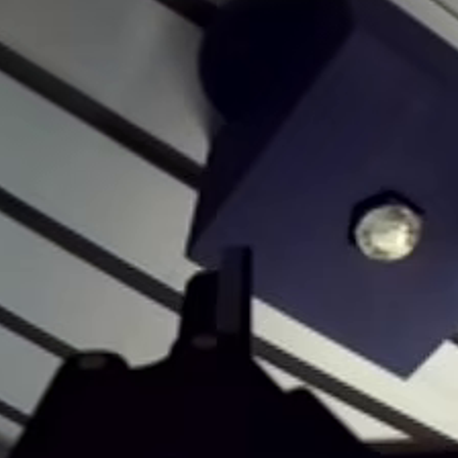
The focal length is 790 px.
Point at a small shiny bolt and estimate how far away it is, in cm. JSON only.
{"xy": [389, 217], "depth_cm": 19.2}
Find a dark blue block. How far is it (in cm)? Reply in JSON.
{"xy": [364, 113], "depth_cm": 18.2}
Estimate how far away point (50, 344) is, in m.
0.31
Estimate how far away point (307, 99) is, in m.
0.18
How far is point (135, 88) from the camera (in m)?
0.26
